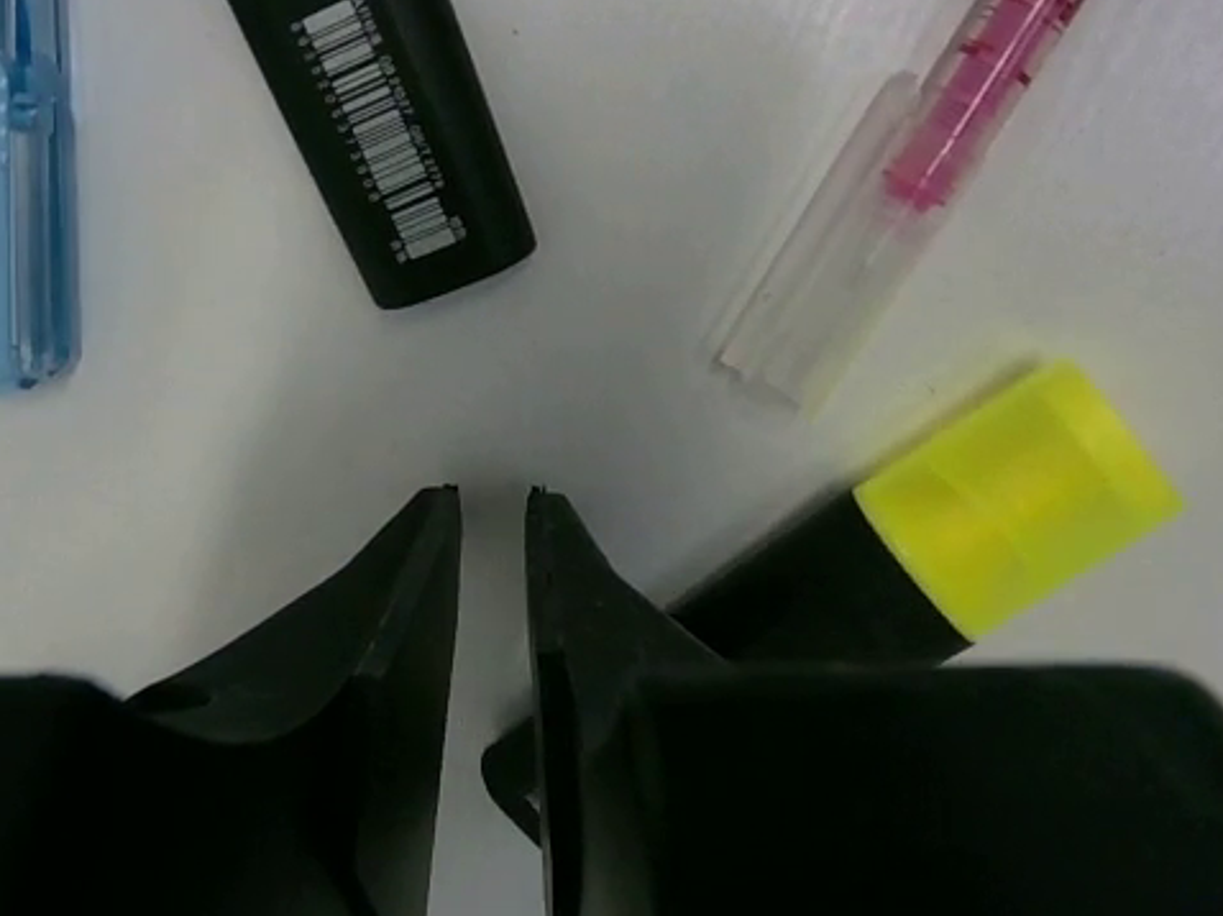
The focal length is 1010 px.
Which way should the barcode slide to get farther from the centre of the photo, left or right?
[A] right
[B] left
B
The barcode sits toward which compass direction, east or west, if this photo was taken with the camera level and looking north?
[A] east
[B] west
B
